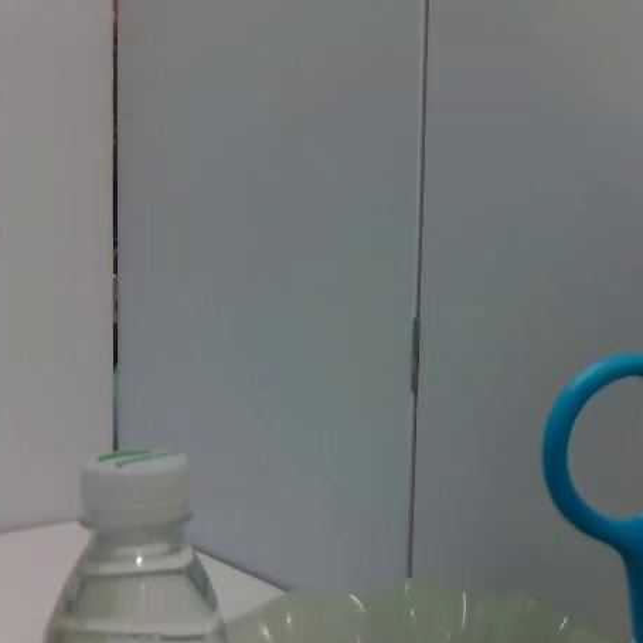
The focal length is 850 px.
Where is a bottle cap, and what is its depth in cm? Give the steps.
Pixel: (129, 487)
Endpoints: (81, 489), (187, 489)
Size in the image = 187 − 81 = 106 px
Real size ≈ 3.1 cm
Depth = focal length × real size / size in the image = 850 × 3.1 / 106 = 24.9 cm
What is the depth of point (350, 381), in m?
0.590
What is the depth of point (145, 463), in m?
0.265
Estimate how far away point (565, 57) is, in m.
0.458
